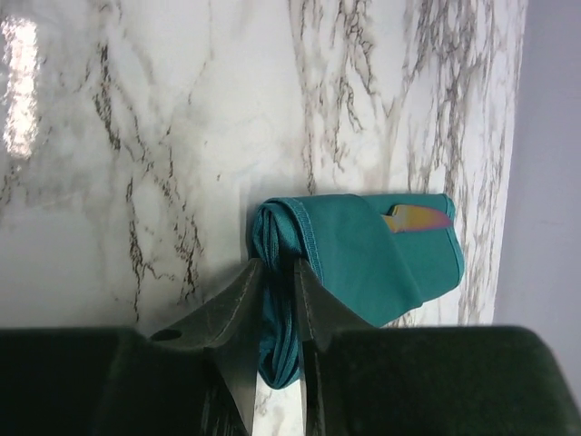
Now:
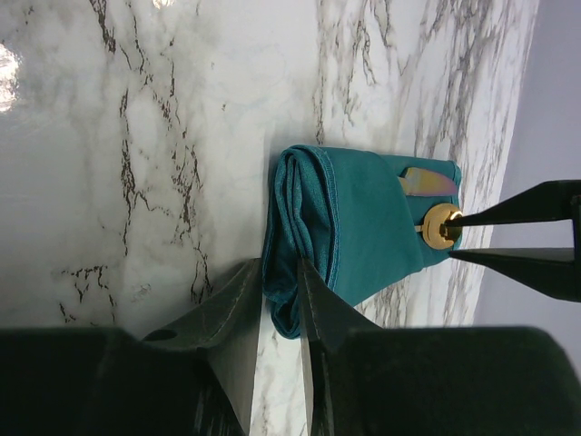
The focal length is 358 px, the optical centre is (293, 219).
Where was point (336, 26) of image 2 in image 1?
[319, 87]
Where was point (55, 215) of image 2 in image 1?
[75, 295]
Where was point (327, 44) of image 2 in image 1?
[311, 104]
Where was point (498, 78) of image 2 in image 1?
[490, 100]
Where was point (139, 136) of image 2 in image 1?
[144, 216]
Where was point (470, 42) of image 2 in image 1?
[456, 73]
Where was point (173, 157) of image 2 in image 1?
[175, 229]
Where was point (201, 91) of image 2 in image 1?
[196, 167]
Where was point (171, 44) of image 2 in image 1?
[167, 132]
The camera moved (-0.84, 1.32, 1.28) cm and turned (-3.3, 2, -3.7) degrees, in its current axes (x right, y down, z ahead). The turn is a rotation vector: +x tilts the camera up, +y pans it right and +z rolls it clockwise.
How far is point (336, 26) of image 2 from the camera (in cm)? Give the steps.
Same point in image 1: (319, 87)
Lens distortion: small
With the camera's turn undone = (319, 87) rotated by (3.3, -2, 3.7) degrees = (316, 65)
Shift in y = 65 - 26 = 39 px
Pixels from centre = 65 - 219 = -154 px
Depth = (focal length * move down - pixels from centre * move ahead) / shift = (358 * 1.32 - (-154) * 1.28) / 39 = (472.56 - (-197.12)) / 39 = 669.68 / 39 = 17.2 cm
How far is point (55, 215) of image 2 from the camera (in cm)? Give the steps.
Same point in image 1: (75, 295)
Lens distortion: small
With the camera's turn undone = (75, 295) rotated by (3.3, -2, 3.7) degrees = (56, 260)
Shift in y = 260 - 215 = 45 px
Pixels from centre = 260 - 219 = 41 px
Depth = (focal length * move down - pixels from centre * move ahead) / shift = (358 * 1.32 - 41 * 1.28) / 45 = (472.56 - 52.48) / 45 = 420.08 / 45 = 9.3 cm
